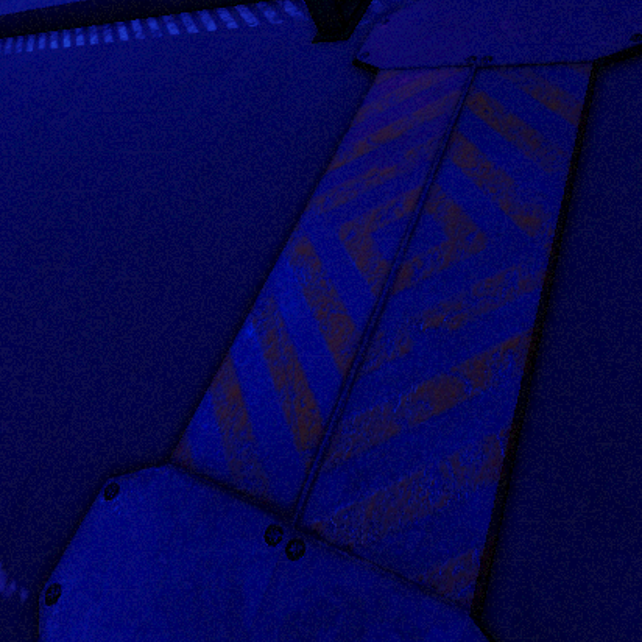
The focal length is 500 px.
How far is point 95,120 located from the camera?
2.54 metres

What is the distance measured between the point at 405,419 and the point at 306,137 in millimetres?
1229

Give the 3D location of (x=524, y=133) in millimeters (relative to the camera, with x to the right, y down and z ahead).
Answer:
(638, -598, 1563)

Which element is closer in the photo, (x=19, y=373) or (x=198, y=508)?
(x=198, y=508)

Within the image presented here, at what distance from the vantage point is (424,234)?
4.80ft

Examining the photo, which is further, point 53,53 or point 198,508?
point 53,53

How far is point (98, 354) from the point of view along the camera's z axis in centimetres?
162

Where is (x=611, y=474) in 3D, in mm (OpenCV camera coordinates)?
(571, 297, 1053)

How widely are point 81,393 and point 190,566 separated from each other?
27.1 inches

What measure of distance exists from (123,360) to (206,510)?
60cm

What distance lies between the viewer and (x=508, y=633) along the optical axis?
97 centimetres

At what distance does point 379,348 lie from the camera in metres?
1.31

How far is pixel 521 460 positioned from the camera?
1.11 meters

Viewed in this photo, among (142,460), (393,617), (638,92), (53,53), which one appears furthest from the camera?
(53,53)

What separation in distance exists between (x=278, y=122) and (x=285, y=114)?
0.17 ft

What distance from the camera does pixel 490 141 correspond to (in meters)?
1.59

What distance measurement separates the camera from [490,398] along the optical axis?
3.83 feet

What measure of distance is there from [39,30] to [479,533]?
4567 mm

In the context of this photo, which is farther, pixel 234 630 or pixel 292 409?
pixel 292 409

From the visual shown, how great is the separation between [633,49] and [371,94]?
0.88 metres

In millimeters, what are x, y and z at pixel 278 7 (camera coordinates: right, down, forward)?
(-244, -1770, 2642)

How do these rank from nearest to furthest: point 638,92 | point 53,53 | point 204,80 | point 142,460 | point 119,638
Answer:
point 119,638, point 142,460, point 638,92, point 204,80, point 53,53

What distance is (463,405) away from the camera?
1174 mm
